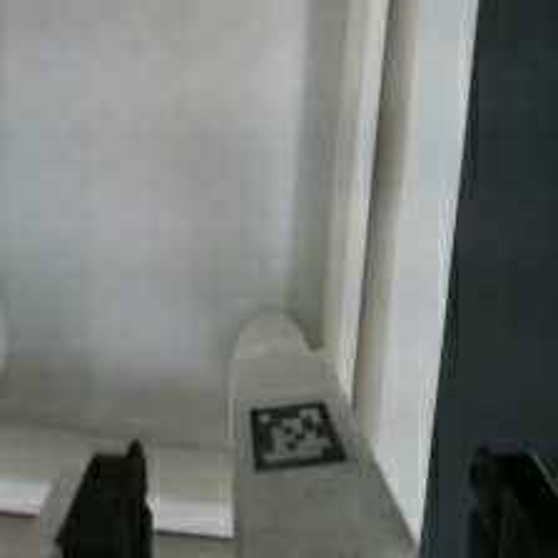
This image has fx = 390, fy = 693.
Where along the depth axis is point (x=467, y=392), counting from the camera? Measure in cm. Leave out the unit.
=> 17
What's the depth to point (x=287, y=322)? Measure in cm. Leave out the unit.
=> 15
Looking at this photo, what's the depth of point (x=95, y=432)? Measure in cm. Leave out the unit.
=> 15
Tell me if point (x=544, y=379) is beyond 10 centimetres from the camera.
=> Yes.
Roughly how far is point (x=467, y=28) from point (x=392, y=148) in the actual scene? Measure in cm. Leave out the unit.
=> 3
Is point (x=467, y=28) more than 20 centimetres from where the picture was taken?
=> No.
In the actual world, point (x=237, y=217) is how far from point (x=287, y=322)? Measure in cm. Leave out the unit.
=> 3
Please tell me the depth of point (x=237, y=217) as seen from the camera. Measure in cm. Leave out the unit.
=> 15
